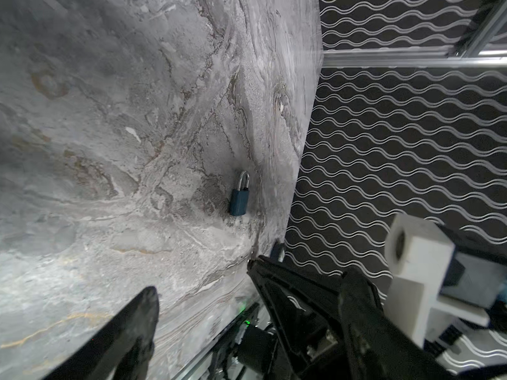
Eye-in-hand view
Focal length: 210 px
Input: hmm, the small blue padlock at pixel (240,197)... left of my hand or right?
Output: left
Input: How much farther forward along the approach axis is the small blue padlock at pixel (240,197) than the fingertips?
Output: 20.0 centimeters
